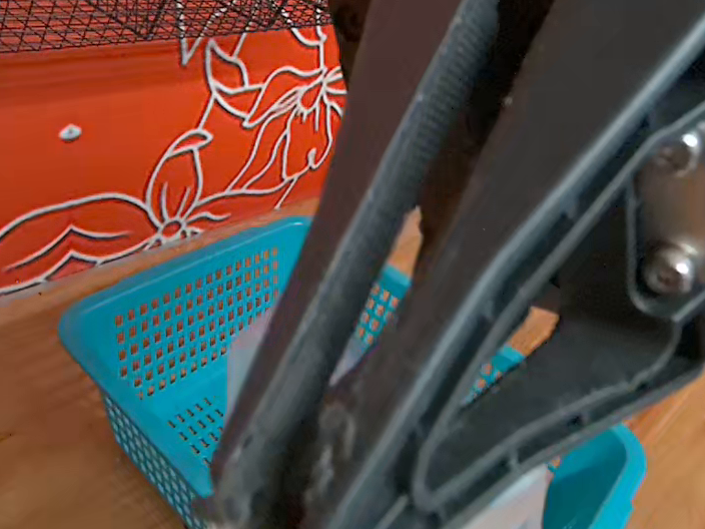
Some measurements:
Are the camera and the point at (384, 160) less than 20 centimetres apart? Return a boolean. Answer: True
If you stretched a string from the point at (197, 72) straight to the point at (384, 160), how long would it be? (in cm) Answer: 64.9 centimetres.
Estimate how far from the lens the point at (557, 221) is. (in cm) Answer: 8.3 centimetres.
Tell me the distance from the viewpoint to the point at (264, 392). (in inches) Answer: 3.1 inches.
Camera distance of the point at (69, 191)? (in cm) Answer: 65.3 centimetres.
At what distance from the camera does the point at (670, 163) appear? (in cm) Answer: 9.7 centimetres.
